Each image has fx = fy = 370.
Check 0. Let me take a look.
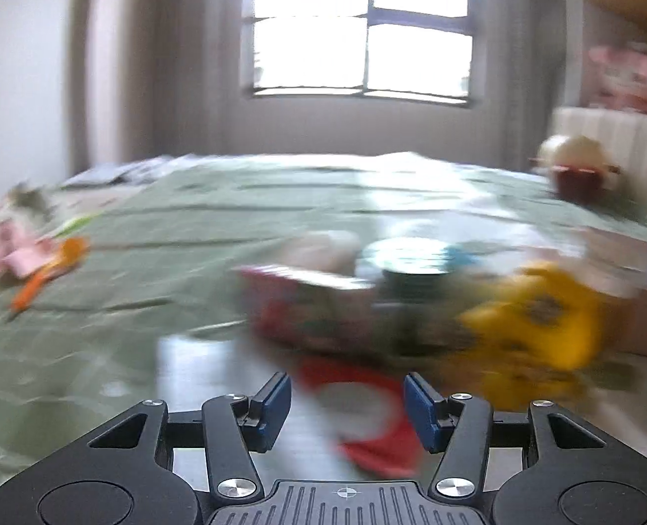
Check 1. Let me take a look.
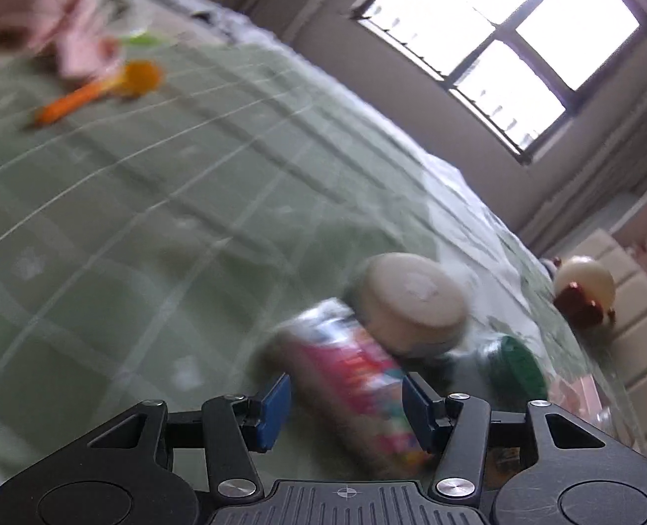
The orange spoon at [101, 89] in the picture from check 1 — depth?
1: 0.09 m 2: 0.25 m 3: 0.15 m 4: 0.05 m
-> 2
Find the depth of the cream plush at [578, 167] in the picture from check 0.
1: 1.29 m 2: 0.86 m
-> 2
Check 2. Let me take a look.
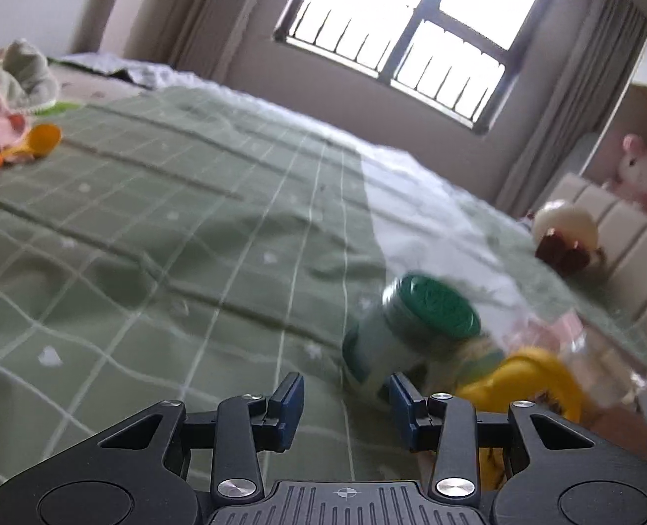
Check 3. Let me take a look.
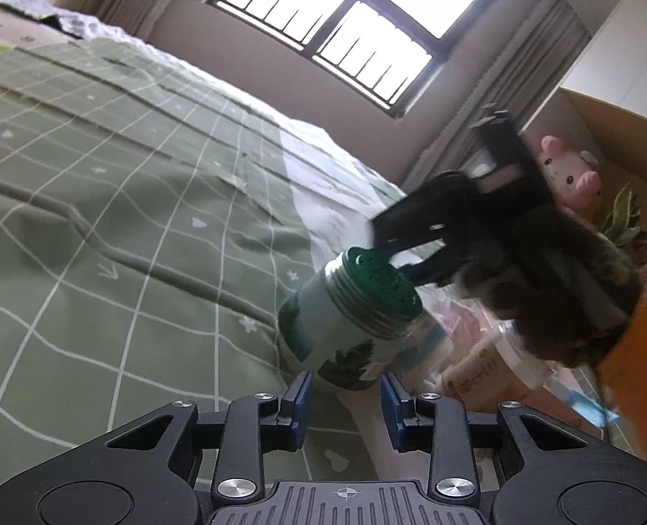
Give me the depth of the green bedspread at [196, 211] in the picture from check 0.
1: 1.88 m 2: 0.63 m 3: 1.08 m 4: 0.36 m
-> 2
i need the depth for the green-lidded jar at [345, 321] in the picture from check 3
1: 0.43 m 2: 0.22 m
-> 2
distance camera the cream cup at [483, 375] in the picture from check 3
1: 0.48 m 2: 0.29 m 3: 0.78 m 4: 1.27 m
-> 2
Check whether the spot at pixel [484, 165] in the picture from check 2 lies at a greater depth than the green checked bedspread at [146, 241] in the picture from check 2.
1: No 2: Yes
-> 2
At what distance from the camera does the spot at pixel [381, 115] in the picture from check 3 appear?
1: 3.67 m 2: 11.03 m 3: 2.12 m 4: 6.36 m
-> 3
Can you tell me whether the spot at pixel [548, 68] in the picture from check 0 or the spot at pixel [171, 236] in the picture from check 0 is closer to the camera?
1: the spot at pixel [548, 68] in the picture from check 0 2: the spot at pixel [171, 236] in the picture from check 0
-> 2
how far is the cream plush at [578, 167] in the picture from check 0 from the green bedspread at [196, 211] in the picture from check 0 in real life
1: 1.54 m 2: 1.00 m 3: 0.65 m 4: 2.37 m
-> 2
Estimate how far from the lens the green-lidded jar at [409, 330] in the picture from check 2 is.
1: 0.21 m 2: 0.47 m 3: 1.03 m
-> 1
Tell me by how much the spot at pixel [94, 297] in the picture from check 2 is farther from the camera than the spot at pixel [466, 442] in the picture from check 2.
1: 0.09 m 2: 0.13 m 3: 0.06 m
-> 2
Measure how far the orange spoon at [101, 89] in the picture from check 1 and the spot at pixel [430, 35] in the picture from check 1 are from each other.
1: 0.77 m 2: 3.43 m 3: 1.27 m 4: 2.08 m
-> 4
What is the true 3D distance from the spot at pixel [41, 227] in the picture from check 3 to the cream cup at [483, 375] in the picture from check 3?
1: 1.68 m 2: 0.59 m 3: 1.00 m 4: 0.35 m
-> 4
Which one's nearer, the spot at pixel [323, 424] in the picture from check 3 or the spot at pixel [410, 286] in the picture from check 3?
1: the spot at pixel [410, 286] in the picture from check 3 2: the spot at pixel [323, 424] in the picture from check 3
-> 2
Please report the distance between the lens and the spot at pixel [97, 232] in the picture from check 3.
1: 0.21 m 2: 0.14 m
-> 1
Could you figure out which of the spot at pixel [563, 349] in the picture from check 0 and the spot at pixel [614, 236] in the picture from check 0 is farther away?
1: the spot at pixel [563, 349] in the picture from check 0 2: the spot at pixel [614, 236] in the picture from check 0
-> 2
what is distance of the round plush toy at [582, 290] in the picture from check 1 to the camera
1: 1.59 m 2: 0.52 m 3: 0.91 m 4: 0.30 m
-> 3
